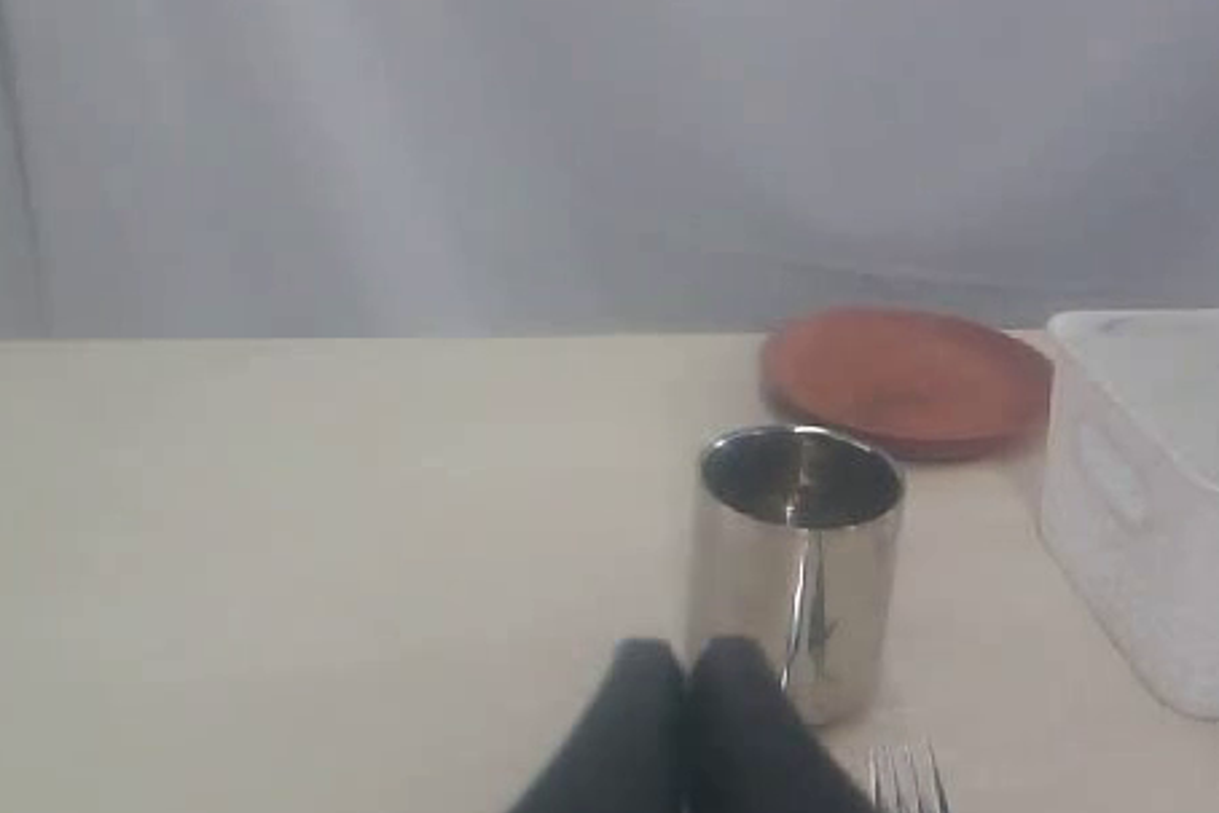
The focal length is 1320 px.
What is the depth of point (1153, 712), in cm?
46.1
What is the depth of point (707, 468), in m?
0.432
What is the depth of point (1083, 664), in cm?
48.4
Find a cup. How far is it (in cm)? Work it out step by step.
Pixel: (801, 562)
Edge pixels: (693, 567), (891, 584)
Apparent size = √((891 − 693)² + (584 − 567)²) = 199 px
True size ≈ 6.3 cm
Depth = focal length × true size ÷ apparent size = 1320 × 6.3 ÷ 199 = 41.8 cm
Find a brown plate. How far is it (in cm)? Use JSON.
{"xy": [908, 379], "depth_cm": 69.5}
